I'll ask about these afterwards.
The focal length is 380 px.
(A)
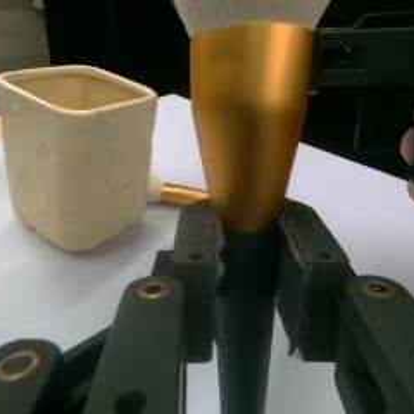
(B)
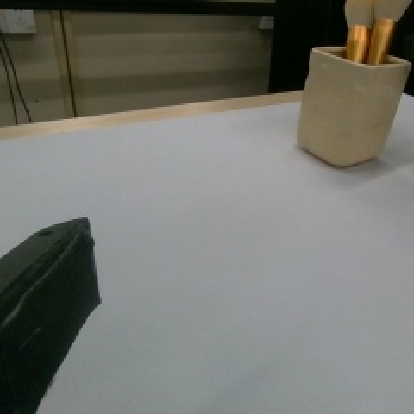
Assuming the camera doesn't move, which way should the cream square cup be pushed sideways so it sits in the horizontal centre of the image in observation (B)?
left

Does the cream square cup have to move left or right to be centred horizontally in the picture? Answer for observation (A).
right

